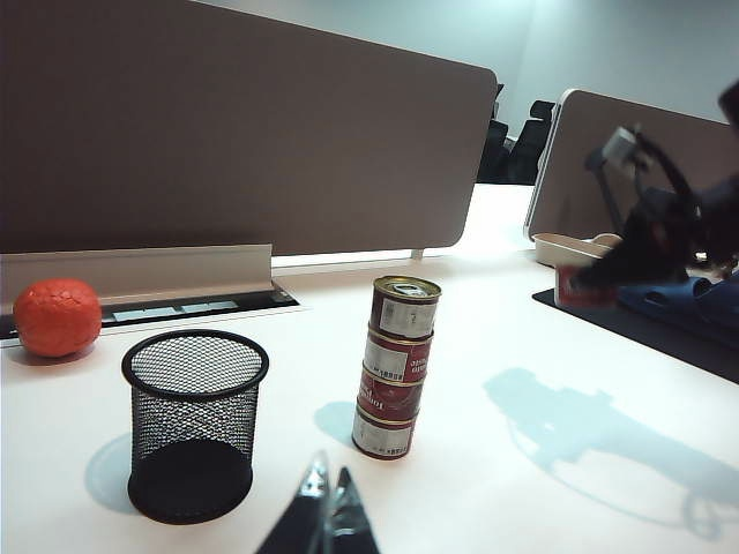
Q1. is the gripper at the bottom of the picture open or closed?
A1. it looks closed or very nearly closed, with its two tips close together.

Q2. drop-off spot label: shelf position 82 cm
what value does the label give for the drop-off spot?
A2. the label gives 82 cm for the drop-off spot.

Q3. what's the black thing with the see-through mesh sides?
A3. it's a mesh cup, like the kind used for holding pens.

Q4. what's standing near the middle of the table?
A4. a stack of small tins

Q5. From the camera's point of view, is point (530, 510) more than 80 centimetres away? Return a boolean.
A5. False

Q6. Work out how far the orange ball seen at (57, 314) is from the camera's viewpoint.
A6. Roughly 46.1 centimetres

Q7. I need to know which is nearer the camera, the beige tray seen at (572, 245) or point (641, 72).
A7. The beige tray seen at (572, 245)

